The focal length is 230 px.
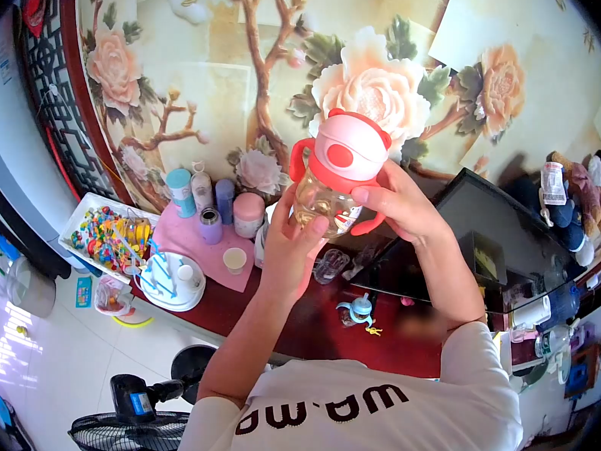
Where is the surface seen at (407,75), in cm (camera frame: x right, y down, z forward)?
(22.5, -30.9, 37.3)

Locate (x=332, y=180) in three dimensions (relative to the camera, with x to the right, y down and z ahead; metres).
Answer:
(0.028, -0.040, 0.205)

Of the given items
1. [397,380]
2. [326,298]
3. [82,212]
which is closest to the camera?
[397,380]

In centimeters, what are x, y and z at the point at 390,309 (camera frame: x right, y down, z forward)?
(34.3, 31.6, 79.4)

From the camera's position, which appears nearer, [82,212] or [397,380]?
[397,380]

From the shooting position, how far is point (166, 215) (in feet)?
2.55

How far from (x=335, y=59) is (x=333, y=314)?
0.74 m

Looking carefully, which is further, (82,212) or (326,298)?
(82,212)

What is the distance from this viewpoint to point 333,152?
184mm

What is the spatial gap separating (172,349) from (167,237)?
28.57 inches

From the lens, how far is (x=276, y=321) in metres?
0.27

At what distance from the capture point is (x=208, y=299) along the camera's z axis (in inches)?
27.84

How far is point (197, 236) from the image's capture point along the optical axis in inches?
30.95

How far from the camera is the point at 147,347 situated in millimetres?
975

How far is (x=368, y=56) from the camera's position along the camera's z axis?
36.2cm

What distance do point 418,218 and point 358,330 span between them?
0.64 m

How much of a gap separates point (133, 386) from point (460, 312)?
0.69 m

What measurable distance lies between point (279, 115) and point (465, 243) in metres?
0.99

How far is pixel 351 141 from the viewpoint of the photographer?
17.3 cm

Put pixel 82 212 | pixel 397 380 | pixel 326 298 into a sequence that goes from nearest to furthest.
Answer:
pixel 397 380 < pixel 326 298 < pixel 82 212

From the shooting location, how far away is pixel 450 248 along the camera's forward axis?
23.3cm

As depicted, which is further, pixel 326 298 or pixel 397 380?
pixel 326 298

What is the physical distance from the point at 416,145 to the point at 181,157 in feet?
2.36
